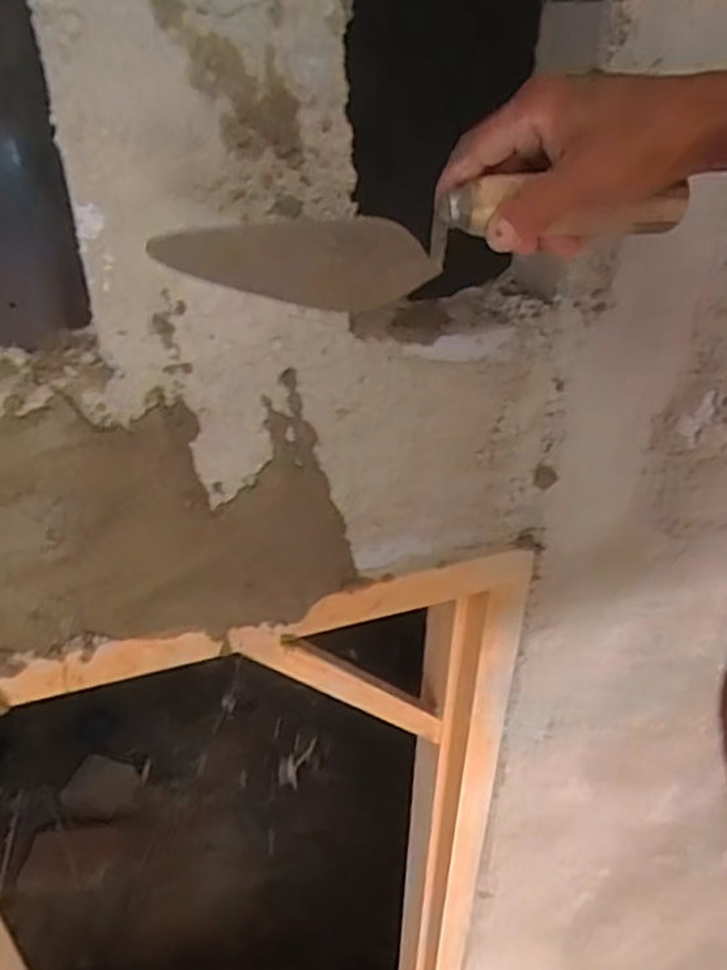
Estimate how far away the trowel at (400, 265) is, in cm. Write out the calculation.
Endpoints: (188, 276), (690, 187)
Physical size ≈ 25.9 cm
Size in pixels = √((690 − 188)² + (276 − 187)²) = 510 px
Focal length ≈ 740 px
Depth = focal length × physical size / size in pixels = 740 × 25.9 / 510 = 37.6 cm
